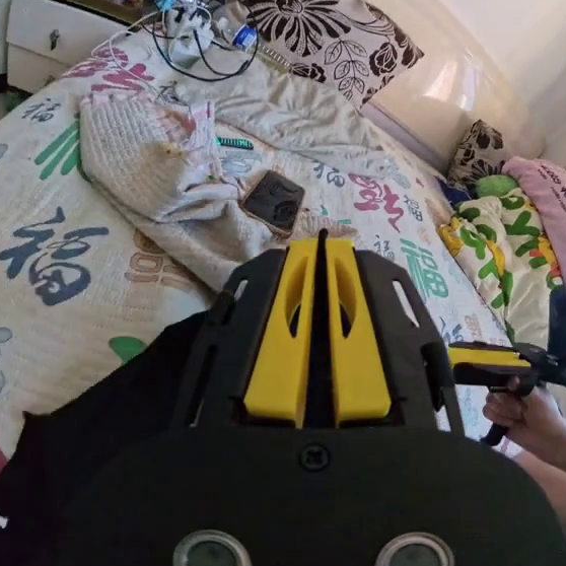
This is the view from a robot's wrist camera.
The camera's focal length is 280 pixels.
Of pixel [133, 184] and pixel [420, 181], the one sitting further away is pixel [420, 181].
Pixel [455, 289] sits 64.0 centimeters from the camera.
The straight-line distance between pixel [133, 184] and pixel [426, 157] is 140.6 centimeters.
Comparing pixel [470, 196] with pixel [113, 424], the nearer to the camera is pixel [113, 424].
Between pixel [455, 289] and pixel [288, 78], the distance is 72.8 centimeters.
